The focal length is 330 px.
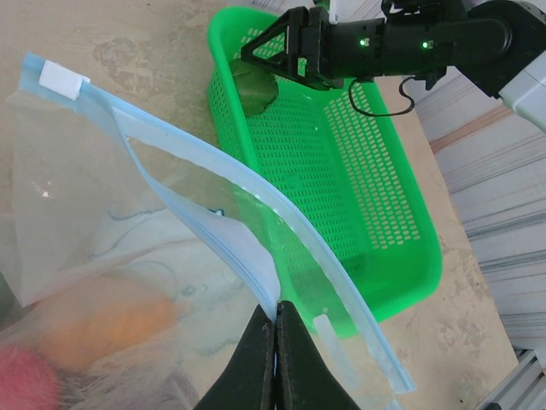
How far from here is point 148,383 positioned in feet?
0.943

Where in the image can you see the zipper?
[218,243]

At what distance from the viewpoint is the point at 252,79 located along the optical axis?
1.337 feet

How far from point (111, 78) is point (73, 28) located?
6.8cm

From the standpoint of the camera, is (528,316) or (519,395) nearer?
(519,395)

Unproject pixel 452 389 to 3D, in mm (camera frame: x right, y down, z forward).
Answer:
(278, 282, 499)

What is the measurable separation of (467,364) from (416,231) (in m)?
0.275

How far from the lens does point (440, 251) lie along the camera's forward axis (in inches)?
16.99

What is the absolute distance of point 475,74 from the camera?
298mm

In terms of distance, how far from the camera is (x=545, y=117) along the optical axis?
10.89 inches

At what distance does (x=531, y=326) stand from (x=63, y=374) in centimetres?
81.5

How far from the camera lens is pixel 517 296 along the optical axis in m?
0.684

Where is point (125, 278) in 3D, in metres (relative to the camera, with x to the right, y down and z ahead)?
(-0.127, 0.066, 0.293)

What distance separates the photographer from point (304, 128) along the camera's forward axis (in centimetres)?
51.4

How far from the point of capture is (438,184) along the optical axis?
0.695 metres

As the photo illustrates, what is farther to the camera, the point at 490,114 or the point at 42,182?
the point at 490,114

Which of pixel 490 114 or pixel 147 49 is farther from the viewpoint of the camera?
pixel 490 114

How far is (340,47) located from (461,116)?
0.543 m
